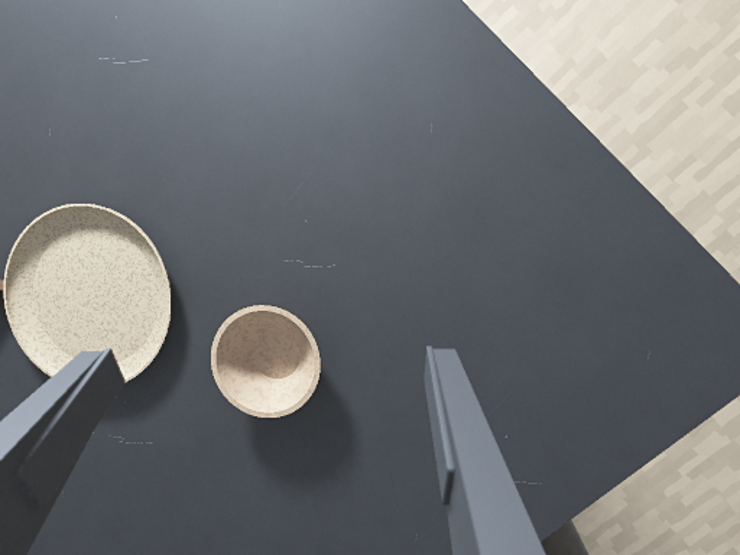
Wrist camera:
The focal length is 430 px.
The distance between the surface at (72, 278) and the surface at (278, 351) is 22.3cm.
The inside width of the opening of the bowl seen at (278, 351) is 9.0cm.
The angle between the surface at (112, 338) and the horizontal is 0°.
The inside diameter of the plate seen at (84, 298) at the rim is 17.6cm.
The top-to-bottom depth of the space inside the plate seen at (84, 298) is 1.2cm.
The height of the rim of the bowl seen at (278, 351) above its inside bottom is 2.7cm.
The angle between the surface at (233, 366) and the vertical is 39°.
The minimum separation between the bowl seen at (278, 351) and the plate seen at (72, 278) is 5.7cm.
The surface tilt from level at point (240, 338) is 50°.
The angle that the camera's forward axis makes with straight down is 10°.
